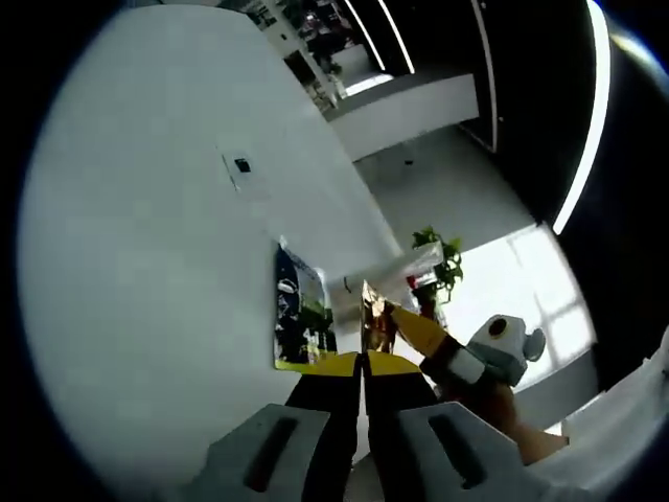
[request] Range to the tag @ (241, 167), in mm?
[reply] That's 238 millimetres.
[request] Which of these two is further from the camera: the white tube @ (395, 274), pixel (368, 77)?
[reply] Pixel (368, 77) is the more distant one.
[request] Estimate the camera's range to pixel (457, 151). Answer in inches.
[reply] Maybe 114.7 inches.
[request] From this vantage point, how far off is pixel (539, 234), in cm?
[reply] It's 205.7 centimetres away.
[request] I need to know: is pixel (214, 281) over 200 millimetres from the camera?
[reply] No.
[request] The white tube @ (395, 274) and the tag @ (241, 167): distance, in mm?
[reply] Approximately 261 millimetres.
